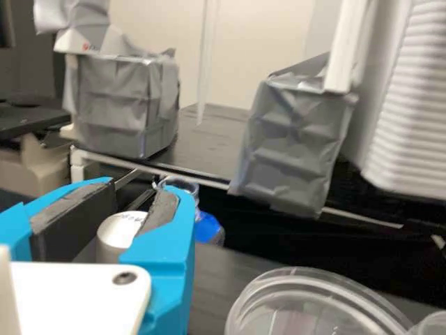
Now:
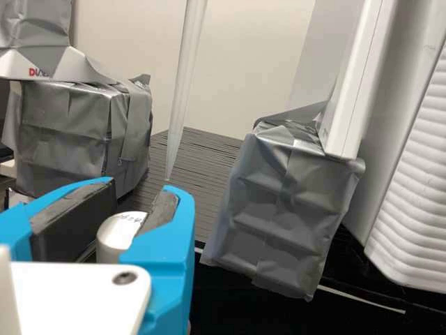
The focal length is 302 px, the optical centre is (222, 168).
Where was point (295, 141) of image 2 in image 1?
[300, 83]
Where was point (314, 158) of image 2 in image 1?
[316, 96]
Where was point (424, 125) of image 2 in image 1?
[404, 61]
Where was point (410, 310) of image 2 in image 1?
[405, 224]
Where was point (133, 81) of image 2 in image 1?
[162, 53]
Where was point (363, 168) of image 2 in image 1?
[356, 100]
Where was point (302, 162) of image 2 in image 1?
[305, 100]
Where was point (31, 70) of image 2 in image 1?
[85, 45]
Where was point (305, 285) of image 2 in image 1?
[313, 203]
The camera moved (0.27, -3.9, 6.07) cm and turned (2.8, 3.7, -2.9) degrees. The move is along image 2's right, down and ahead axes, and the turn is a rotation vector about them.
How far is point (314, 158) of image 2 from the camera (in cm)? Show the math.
In image 1: (316, 96)
Lens distortion: small
Without the rotation = (316, 96) rotated by (-2.8, -3.7, 2.9) degrees = (297, 117)
Disparity in y = 117 - 158 = -41 px
Pixels from centre = 117 - 168 = -51 px
Depth = (focal length * move down - pixels from centre * move ahead) / disparity = (302 * (-3.9) - (-51) * 6.07) / (-41) = (-1177.8 - (-309.57)) / (-41) = -868.23 / (-41) = 21.2 cm
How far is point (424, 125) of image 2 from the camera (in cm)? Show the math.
In image 1: (404, 61)
Lens distortion: small
Without the rotation = (404, 61) rotated by (-2.8, -3.7, 2.9) degrees = (380, 89)
Disparity in x = 380 - 424 = -44 px
Pixels from centre = 380 - 222 = 158 px
Depth = (focal length * move right - pixels from centre * move ahead) / disparity = (302 * 0.27 - 158 * 6.07) / (-44) = (81.54 - 959.06) / (-44) = -877.52 / (-44) = 19.9 cm
